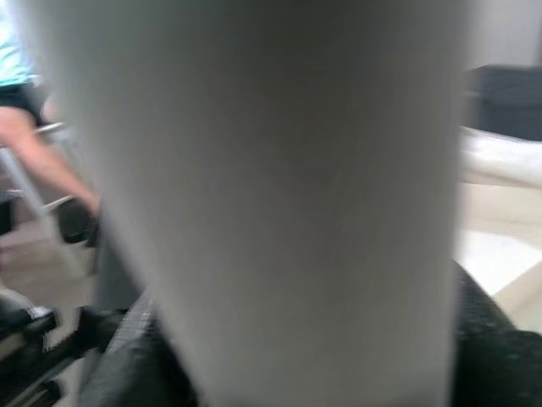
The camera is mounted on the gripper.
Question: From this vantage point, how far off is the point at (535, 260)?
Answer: Along the camera's viewing axis, the point at (535, 260) is 0.229 m out.

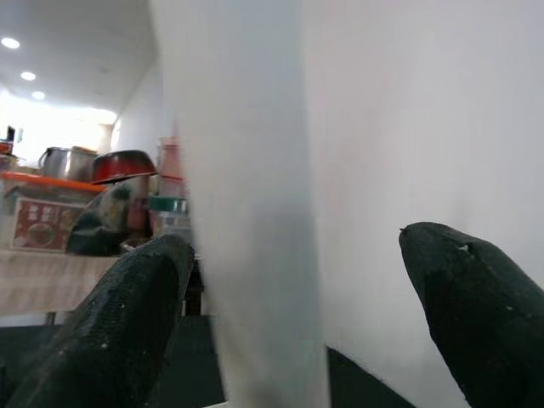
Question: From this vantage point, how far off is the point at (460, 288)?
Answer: Along the camera's viewing axis, the point at (460, 288) is 0.072 m out.

